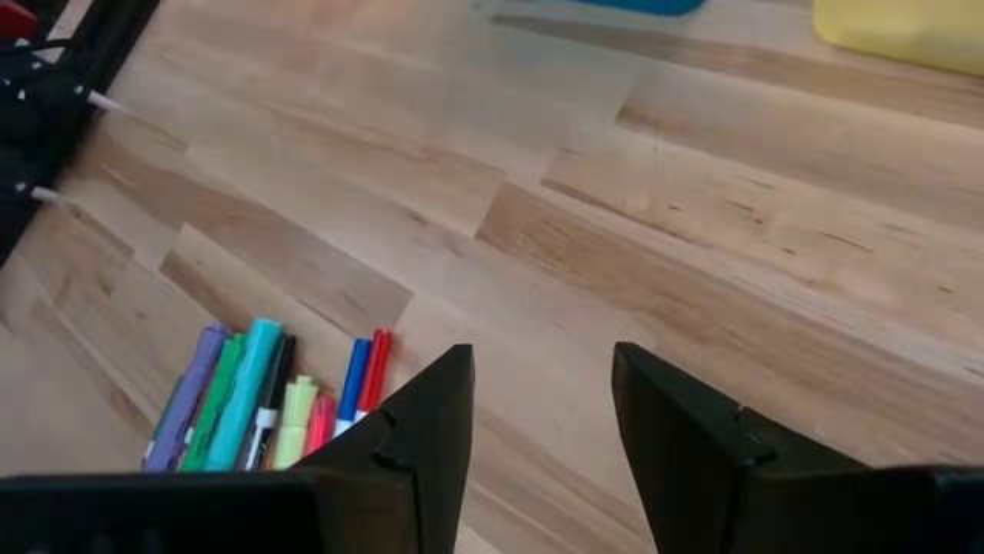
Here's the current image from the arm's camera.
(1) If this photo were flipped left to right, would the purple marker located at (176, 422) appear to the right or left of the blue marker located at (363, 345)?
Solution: right
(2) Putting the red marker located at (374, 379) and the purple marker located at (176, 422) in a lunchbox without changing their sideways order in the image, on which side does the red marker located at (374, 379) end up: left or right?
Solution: right
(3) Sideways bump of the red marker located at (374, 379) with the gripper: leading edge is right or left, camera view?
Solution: left
